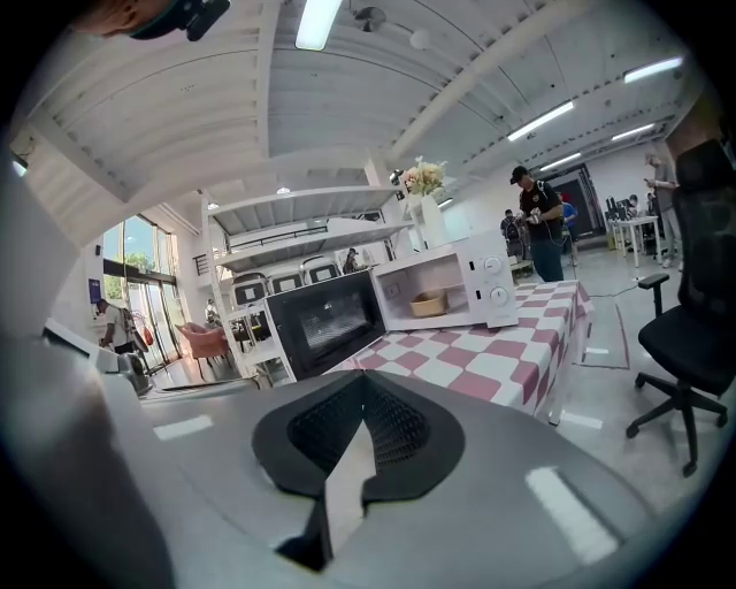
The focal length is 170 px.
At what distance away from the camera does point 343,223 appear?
3.65 metres

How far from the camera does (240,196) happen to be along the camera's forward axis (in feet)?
8.32

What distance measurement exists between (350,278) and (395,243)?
6.055 ft

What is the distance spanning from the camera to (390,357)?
0.45m

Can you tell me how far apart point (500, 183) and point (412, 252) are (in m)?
3.27

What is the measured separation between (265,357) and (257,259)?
811mm

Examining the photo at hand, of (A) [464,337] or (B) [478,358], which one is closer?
(B) [478,358]

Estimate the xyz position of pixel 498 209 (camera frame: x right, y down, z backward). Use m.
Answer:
(3.097, -1.858, -3.323)

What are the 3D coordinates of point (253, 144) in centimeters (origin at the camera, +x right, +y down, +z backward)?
(-133.6, -169.7, -146.7)

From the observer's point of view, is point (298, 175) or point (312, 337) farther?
point (298, 175)

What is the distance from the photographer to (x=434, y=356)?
389 mm

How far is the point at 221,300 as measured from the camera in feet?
3.37

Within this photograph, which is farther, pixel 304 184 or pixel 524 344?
pixel 304 184

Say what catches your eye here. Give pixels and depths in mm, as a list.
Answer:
- tan container (430, 305): 514 mm

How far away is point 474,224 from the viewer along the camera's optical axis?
12.757 feet

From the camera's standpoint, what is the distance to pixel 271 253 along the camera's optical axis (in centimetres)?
132.9

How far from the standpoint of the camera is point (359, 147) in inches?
84.97

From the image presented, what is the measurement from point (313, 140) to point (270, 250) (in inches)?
67.03
